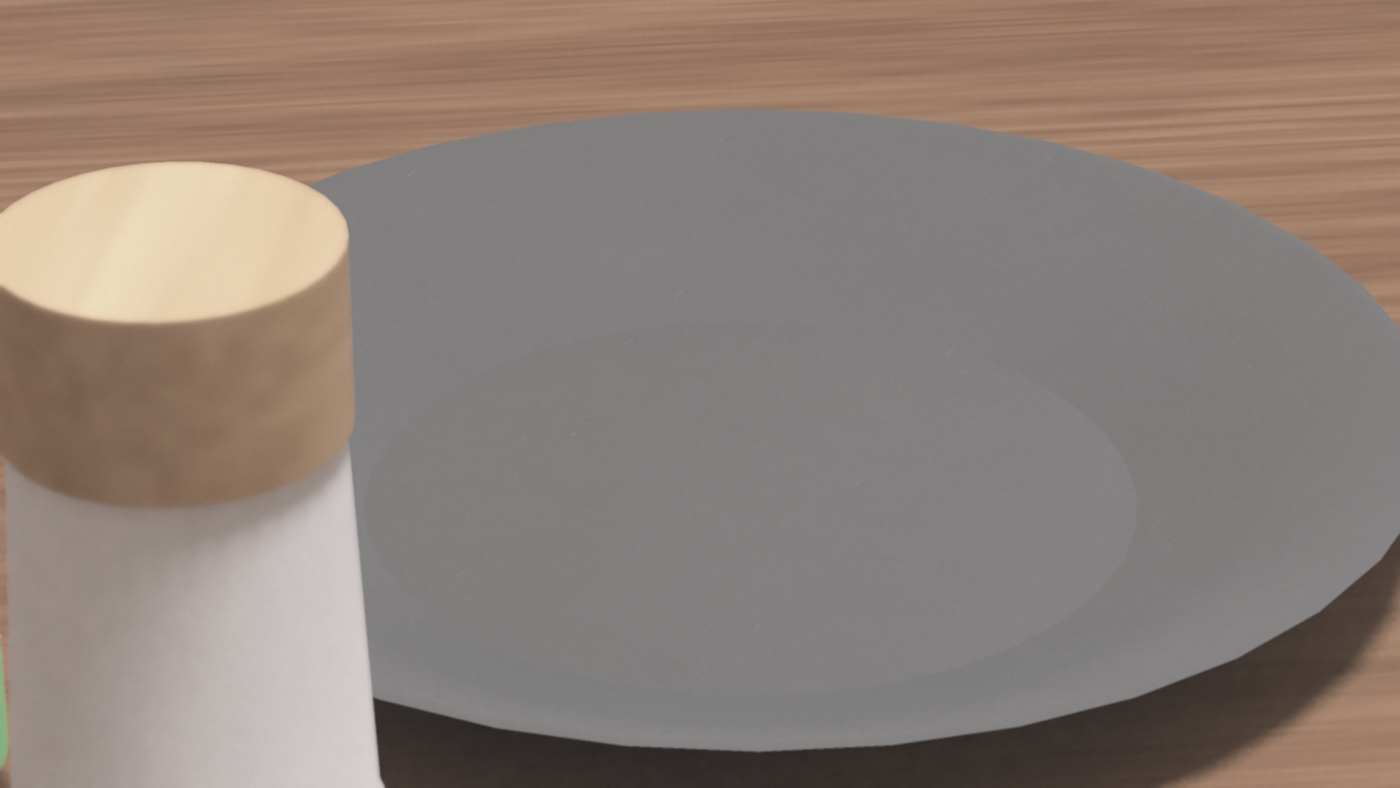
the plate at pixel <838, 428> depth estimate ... 882 mm.
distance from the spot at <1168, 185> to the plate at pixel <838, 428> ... 83 mm.
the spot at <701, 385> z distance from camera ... 896 mm.
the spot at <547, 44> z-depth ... 1034 mm.
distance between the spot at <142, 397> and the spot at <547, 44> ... 618 mm.
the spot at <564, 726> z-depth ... 760 mm.
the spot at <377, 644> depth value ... 803 mm.
